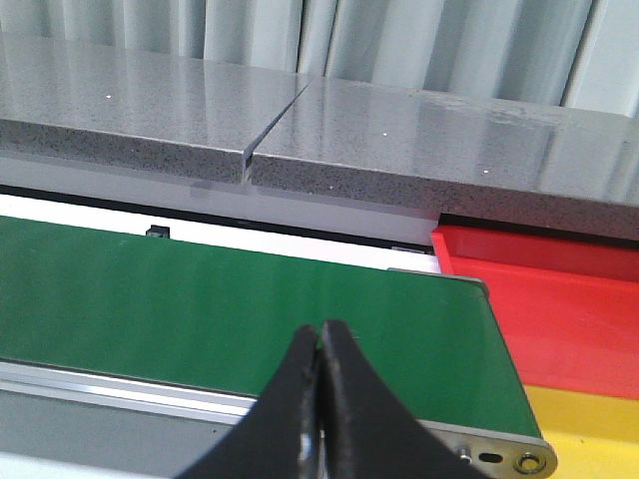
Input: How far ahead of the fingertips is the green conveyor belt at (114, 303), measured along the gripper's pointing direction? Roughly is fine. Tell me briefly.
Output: Around 17 centimeters to go.
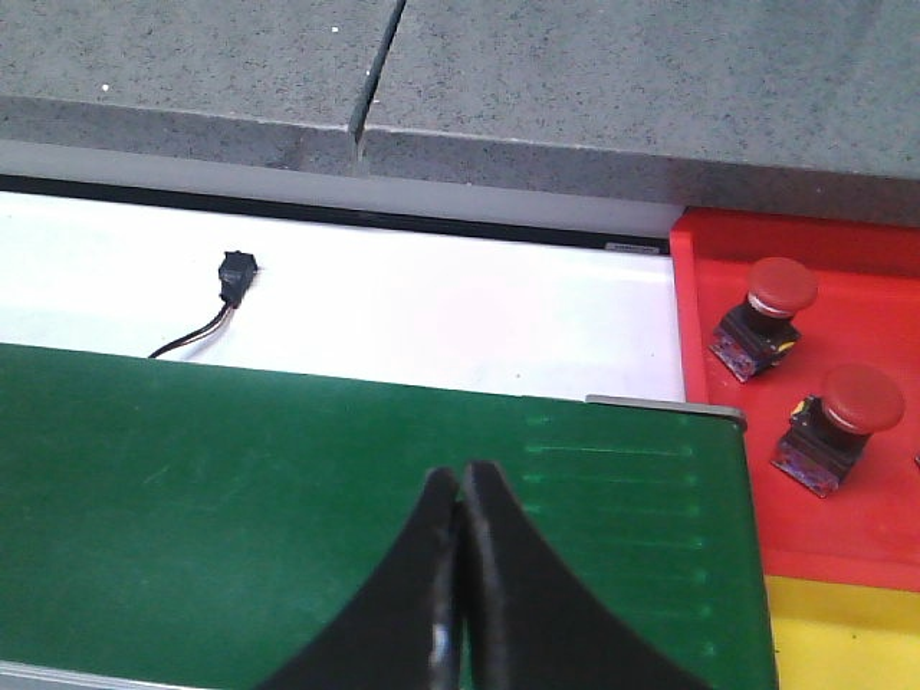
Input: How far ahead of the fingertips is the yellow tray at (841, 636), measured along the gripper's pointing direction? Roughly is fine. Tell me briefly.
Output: Around 18 centimeters to go.
